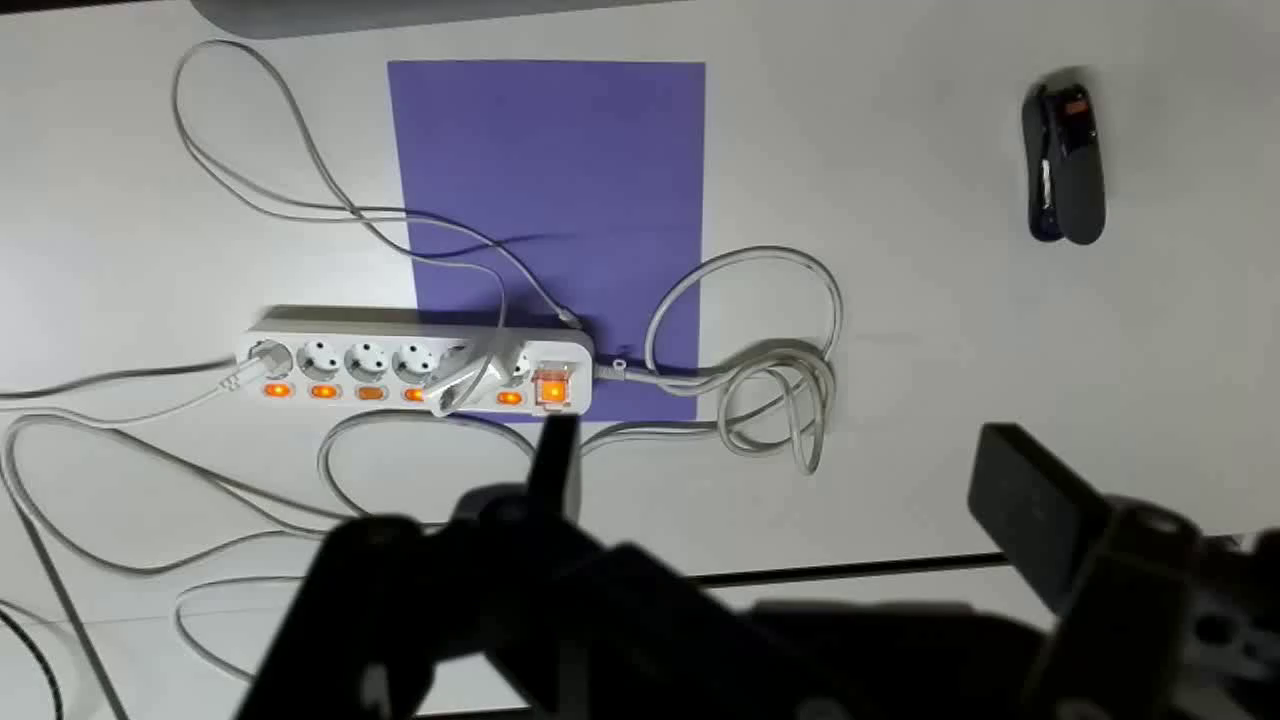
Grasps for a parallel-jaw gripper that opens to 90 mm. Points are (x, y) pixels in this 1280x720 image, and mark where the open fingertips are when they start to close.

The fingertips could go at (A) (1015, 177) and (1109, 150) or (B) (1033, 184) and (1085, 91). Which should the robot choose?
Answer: A

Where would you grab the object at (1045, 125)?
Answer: [[1017, 182], [1108, 155]]

